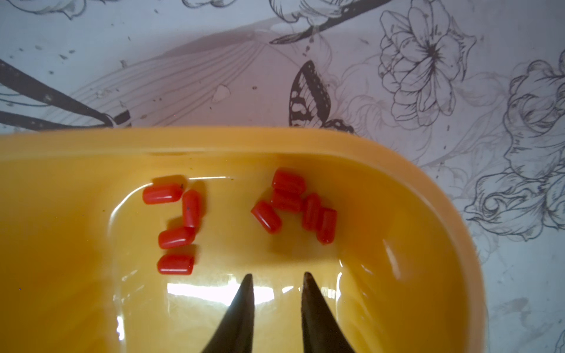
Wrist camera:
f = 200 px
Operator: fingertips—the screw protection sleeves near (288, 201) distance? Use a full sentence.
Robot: The gap between the jaw tips and the screw protection sleeves near (288, 201) is about 3.9 centimeters.
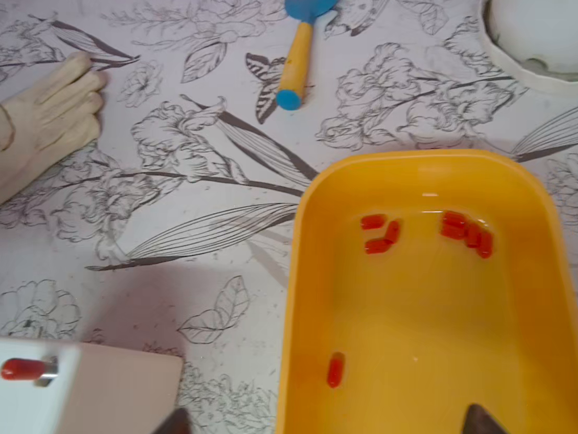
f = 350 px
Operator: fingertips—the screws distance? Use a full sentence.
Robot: The gap between the jaw tips and the screws is about 16.3 centimeters.
